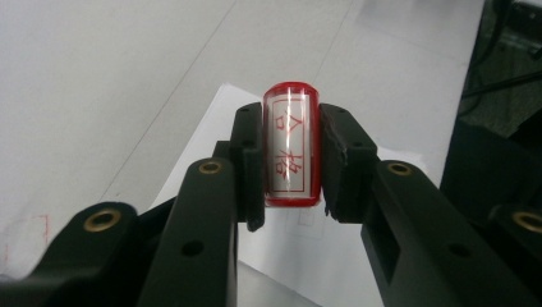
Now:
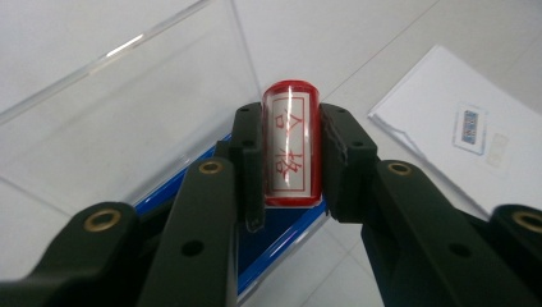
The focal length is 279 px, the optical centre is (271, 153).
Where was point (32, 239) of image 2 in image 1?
out of view
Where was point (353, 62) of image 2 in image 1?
[121, 147]
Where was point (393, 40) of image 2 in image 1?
[169, 98]
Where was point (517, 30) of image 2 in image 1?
[313, 33]
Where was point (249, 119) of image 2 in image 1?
on the gripper
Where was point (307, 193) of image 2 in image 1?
moved
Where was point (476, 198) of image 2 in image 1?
[293, 282]
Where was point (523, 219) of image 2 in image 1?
on the gripper
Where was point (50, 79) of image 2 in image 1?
out of view
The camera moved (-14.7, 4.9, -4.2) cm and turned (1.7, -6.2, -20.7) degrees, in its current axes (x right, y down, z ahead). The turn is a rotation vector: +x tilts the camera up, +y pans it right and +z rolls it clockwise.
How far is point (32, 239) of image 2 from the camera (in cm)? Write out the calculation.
Match in image 1: out of view, so can't triangulate
Depth ≈ 17.6 cm
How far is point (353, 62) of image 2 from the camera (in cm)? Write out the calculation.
Match in image 1: (121, 147)
Lens distortion: small
With the camera's turn undone = (121, 147) rotated by (-1.7, 6.2, 20.7) degrees = (167, 110)
Shift in x = 167 − 353 = -186 px
Pixels from centre = 167 − 271 = -104 px
Depth = (focal length × move right − pixels from centre × move ahead) ÷ shift = (279 × (-14.7) − (-104) × (-4.2)) ÷ (-186) = (-4101.3 − 436.8) ÷ (-186) = -4538.1 ÷ (-186) = 24.4 cm
